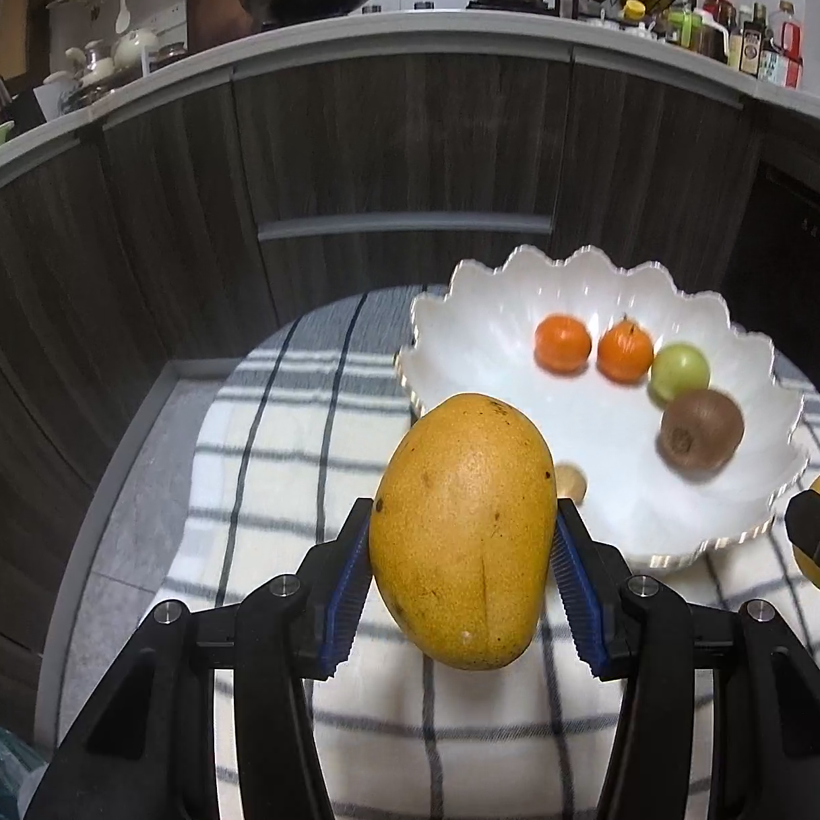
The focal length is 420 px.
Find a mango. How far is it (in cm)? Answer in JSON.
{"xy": [465, 502], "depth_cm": 9.1}
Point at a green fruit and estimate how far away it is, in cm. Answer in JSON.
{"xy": [678, 368], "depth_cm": 27.1}
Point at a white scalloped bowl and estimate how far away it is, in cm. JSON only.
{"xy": [473, 335], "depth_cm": 31.3}
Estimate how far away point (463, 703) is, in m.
0.164
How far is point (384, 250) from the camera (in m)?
0.756
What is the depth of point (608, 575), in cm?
8.0
